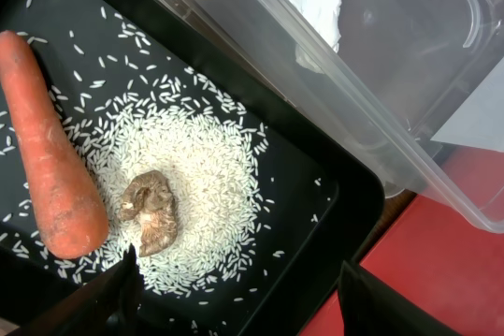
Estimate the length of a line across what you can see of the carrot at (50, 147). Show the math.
Actual size ≈ 12.4 cm
Endpoints: (20, 38), (81, 254)
Size in pixels = √((81 - 20)² + (254 - 38)²) = 224 px
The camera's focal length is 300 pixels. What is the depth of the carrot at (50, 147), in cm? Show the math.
Depth = focal length · actual size / size in pixels = 300 · 12.4 / 224 = 16.6 cm
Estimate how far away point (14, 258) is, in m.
0.191
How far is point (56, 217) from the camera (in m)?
0.160
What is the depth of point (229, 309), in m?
0.228
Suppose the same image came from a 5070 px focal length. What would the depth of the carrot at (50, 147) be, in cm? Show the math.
Depth = focal length · actual size / size in pixels = 5070 · 12.4 / 224 = 280.7 cm
